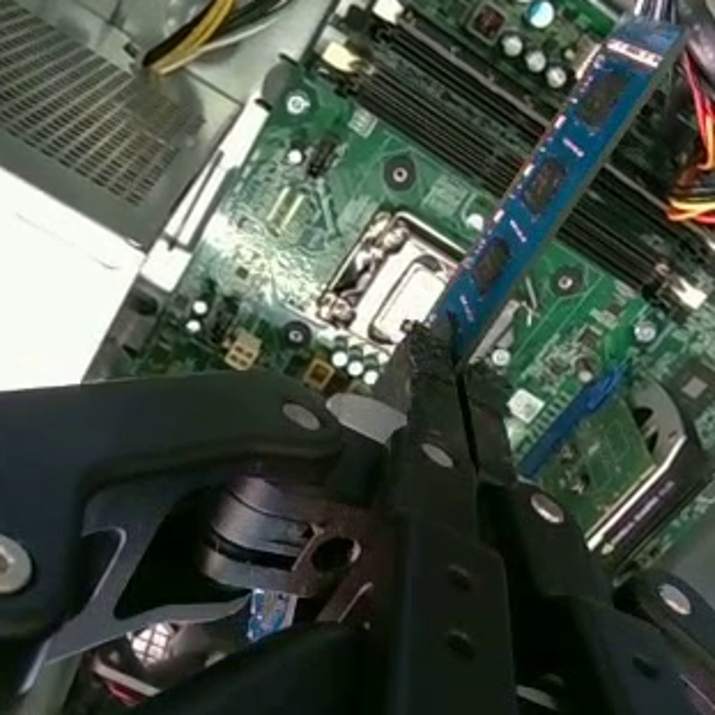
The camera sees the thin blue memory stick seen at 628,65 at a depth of 160 millimeters.
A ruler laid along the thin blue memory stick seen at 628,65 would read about 63 millimeters.
